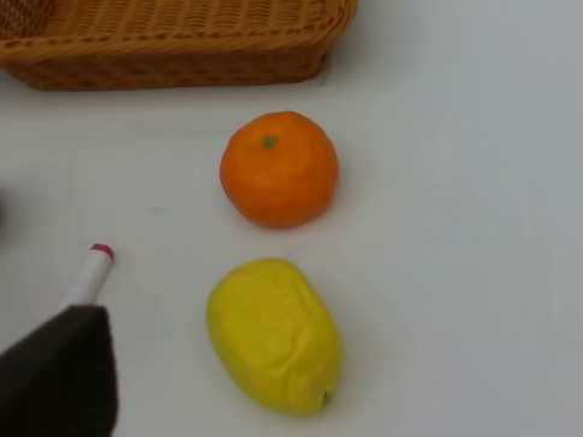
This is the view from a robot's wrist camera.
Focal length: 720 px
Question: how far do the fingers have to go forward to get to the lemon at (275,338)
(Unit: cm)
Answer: 18.7cm

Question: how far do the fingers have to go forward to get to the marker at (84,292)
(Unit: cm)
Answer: 26.2cm

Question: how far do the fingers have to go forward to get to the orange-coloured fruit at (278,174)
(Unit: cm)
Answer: 28.1cm

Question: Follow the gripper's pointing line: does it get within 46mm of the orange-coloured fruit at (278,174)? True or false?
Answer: false

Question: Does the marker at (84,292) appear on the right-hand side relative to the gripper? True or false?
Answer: false

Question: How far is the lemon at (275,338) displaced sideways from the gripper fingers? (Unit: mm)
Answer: left 45mm

